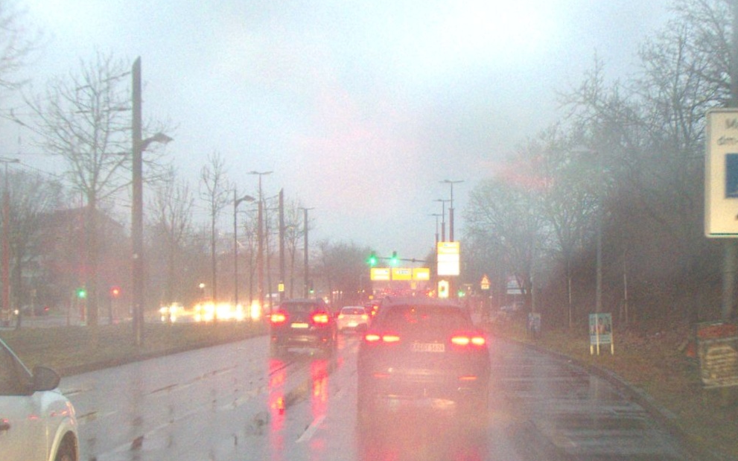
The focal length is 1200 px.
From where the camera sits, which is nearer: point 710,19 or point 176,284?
point 710,19

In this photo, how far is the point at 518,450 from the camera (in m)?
15.7

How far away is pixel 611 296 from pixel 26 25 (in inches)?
446

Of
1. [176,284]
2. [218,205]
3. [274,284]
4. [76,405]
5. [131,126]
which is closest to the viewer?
[76,405]

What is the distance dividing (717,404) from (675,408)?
583mm

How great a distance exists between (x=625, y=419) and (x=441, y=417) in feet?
9.25

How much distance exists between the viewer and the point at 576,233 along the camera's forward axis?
16826mm

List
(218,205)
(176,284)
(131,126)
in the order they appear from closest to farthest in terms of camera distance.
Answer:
(131,126) < (176,284) < (218,205)

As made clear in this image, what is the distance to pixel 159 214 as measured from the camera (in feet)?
140

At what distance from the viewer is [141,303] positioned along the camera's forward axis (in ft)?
120

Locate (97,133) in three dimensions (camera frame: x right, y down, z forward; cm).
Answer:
(-701, -238, 3177)

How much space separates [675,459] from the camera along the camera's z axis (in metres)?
16.4

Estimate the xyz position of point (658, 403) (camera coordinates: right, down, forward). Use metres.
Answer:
(4.05, 2.30, 16.54)

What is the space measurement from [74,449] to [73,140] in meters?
25.5

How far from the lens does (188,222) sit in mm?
42713

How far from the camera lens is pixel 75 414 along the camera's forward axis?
7.11 meters

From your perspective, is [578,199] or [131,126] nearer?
[578,199]

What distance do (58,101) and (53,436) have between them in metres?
24.9

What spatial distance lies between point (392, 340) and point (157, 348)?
20.4 m

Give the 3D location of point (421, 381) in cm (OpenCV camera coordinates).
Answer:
(70, 190, 1584)

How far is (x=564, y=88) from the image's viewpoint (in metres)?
16.9

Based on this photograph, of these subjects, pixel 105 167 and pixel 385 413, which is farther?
pixel 105 167

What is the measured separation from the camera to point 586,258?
1690 cm
